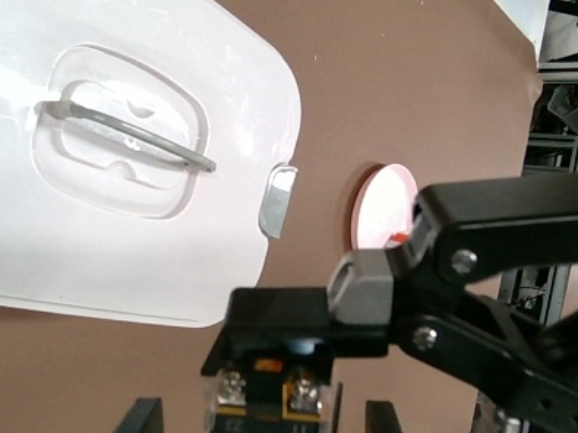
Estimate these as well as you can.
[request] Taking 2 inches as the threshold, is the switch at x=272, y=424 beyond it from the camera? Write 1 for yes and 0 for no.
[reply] 1
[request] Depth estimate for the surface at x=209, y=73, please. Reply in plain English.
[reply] Relative to the camera, the surface at x=209, y=73 sits at a depth of 41.6 centimetres.
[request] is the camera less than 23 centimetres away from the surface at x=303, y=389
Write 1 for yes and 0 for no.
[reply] 1
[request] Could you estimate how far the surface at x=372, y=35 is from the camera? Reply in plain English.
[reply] The distance between the lens and the surface at x=372, y=35 is 81.7 centimetres.
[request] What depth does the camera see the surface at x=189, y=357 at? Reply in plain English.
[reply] Along the camera's viewing axis, the surface at x=189, y=357 is 63.4 centimetres out.
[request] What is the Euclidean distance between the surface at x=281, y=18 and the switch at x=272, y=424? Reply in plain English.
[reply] distance from the surface at x=281, y=18 to the switch at x=272, y=424 is roughly 62.3 centimetres
